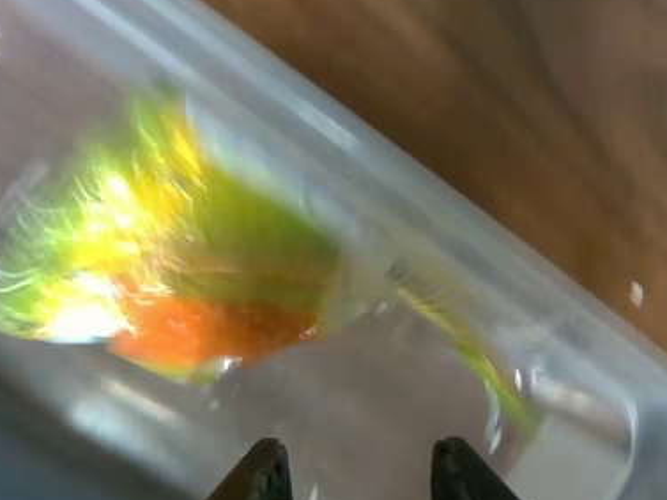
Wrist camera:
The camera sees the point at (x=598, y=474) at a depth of twenty-three centimetres.
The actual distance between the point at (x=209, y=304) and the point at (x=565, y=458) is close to sixteen centimetres.
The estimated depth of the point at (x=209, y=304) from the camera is nineteen centimetres.
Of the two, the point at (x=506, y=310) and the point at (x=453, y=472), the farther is the point at (x=506, y=310).
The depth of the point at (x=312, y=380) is twenty-two centimetres.
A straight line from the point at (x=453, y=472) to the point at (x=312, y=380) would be fourteen centimetres long.
